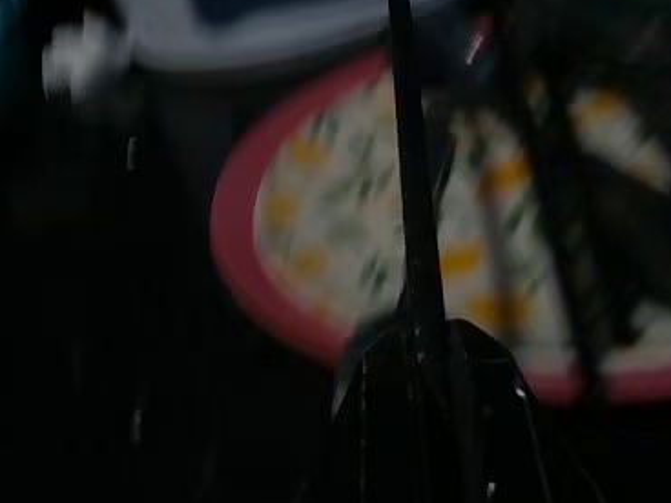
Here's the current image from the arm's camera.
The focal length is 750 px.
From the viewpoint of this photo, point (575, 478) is 7 centimeters away.
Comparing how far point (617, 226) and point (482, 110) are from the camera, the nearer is point (617, 226).
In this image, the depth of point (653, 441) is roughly 14 centimeters.
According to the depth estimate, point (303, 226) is 22 centimeters from the camera.
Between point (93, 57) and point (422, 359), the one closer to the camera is point (422, 359).
